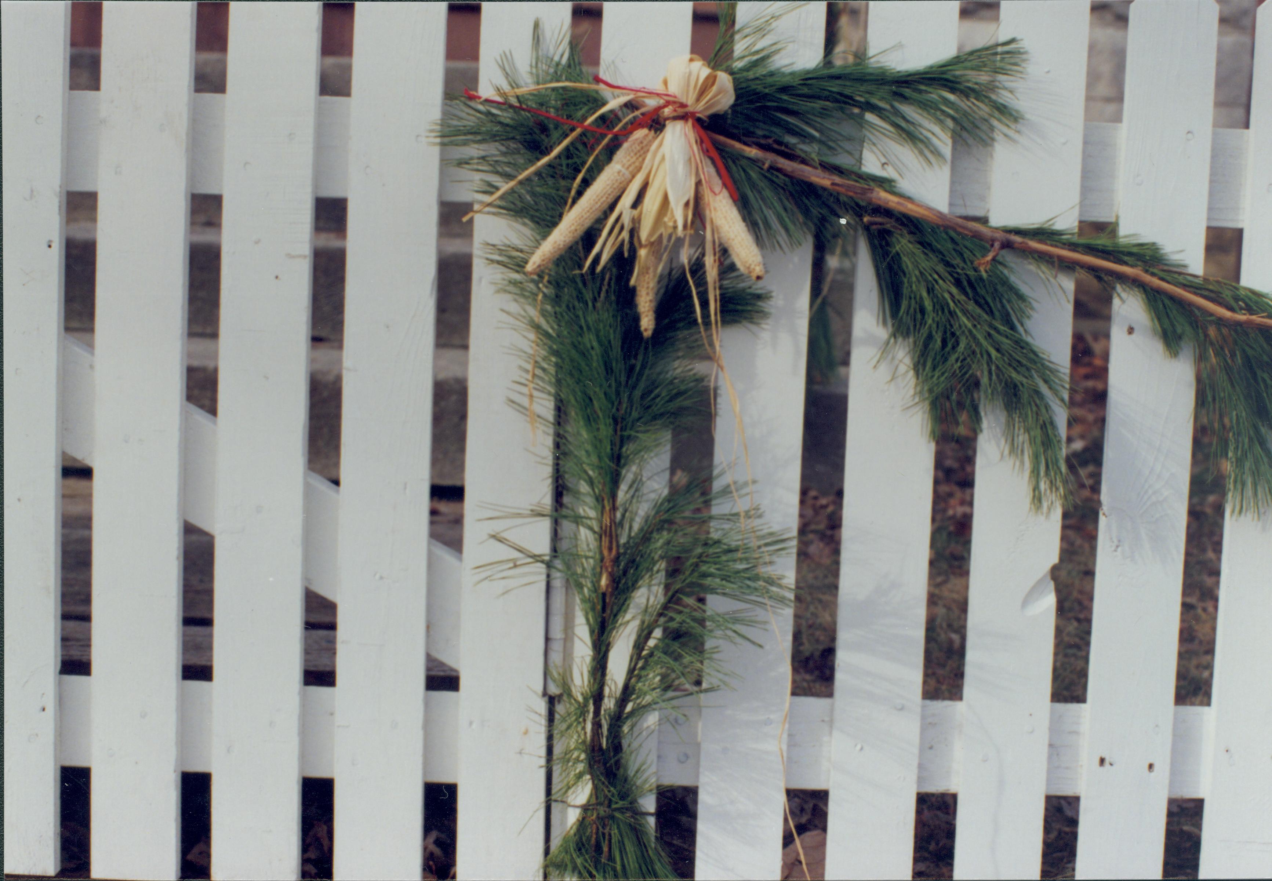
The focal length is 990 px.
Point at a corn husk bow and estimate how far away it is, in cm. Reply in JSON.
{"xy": [663, 189], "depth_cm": 88.9}
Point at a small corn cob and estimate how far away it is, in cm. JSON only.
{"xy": [593, 201], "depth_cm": 88.3}
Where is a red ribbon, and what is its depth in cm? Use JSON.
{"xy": [635, 125], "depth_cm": 91.5}
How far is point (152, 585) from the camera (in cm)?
101.8
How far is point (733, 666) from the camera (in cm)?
102.4
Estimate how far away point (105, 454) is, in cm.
100.7
